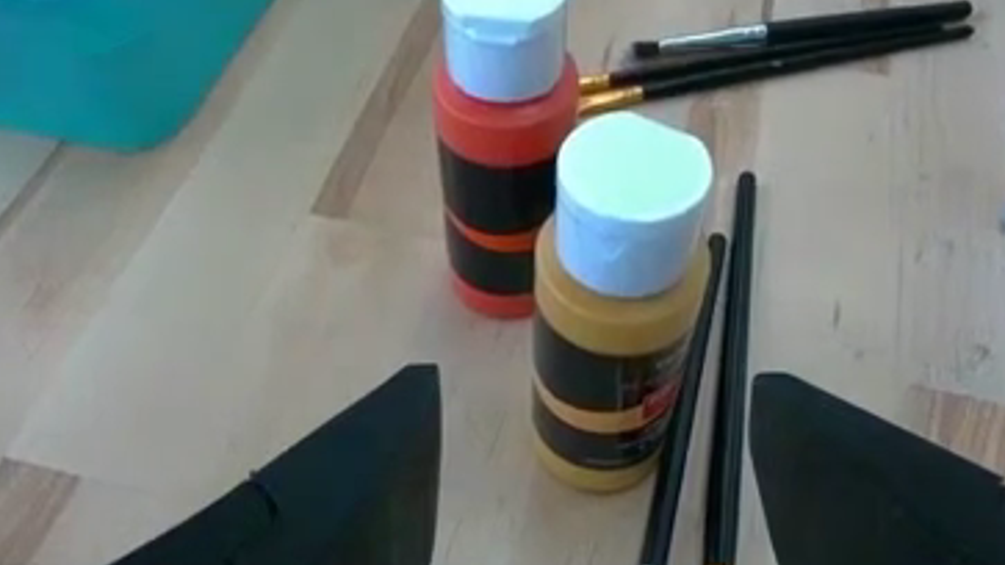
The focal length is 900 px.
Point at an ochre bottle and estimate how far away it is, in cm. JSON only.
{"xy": [624, 250], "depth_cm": 15.8}
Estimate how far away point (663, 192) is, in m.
0.155
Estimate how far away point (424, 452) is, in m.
0.092
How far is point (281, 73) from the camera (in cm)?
30.6
